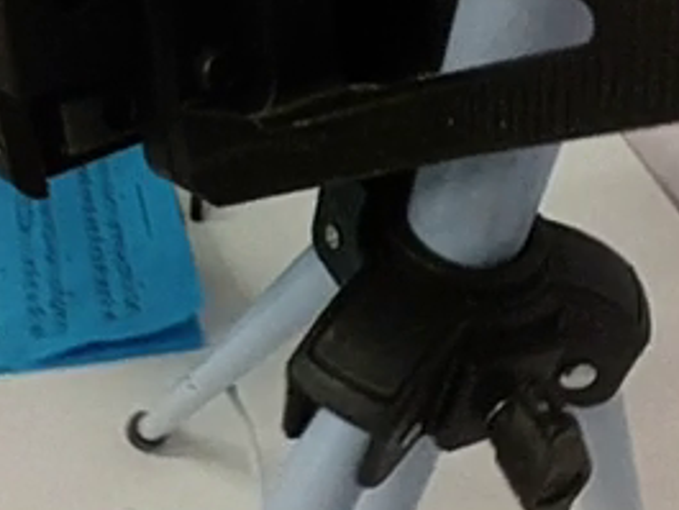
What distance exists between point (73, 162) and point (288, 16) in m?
0.043

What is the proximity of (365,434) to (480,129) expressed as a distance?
0.157 feet

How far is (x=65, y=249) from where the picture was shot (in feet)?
1.689

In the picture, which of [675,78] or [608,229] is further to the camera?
[608,229]

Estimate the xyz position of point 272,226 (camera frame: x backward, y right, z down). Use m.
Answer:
(-0.555, -0.042, -0.018)

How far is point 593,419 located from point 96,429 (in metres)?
0.329

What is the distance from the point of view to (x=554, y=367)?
13.1 centimetres

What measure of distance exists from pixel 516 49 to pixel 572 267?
4.5 cm

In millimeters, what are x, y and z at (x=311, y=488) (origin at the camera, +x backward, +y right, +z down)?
(-130, -4, 35)

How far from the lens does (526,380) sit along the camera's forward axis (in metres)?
0.129

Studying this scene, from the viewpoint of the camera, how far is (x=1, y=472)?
1.341 feet

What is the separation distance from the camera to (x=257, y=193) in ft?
0.403

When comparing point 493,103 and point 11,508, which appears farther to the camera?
point 11,508

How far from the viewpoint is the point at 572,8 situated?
95mm

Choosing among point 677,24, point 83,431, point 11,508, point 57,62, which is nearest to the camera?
point 677,24

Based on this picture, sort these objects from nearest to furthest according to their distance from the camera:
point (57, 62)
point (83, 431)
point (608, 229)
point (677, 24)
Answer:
1. point (677, 24)
2. point (57, 62)
3. point (83, 431)
4. point (608, 229)

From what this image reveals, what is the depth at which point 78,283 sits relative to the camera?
1.634 feet

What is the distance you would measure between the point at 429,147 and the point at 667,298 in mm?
491

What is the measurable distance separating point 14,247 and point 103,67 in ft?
1.376

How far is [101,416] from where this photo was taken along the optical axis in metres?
0.441

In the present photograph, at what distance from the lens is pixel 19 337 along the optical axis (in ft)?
1.525

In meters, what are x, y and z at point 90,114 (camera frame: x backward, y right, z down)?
(-0.132, -0.039, -0.021)

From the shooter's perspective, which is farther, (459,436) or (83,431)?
(83,431)
